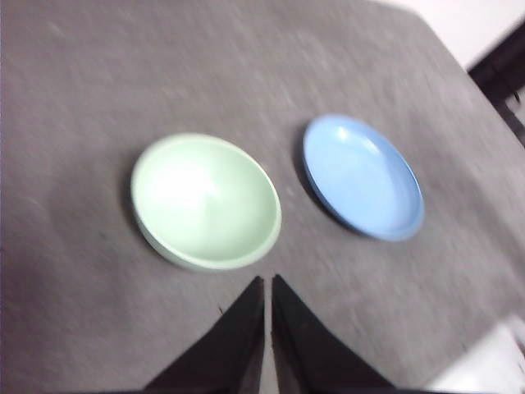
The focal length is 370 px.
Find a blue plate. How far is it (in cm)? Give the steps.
Location: (359, 176)
Endpoints: (309, 125), (415, 232)
Span in pixels = sqrt((415 - 309)^2 + (232 - 125)^2) = 151 px
Actual span: about 20.0 cm
Distance = focal length * actual span / span in pixels = 370 * 20.0 / 151 = 49.0 cm
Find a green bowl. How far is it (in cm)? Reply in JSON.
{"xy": [207, 204], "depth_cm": 37.8}
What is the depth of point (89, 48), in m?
0.425
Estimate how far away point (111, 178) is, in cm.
35.6
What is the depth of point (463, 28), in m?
1.130
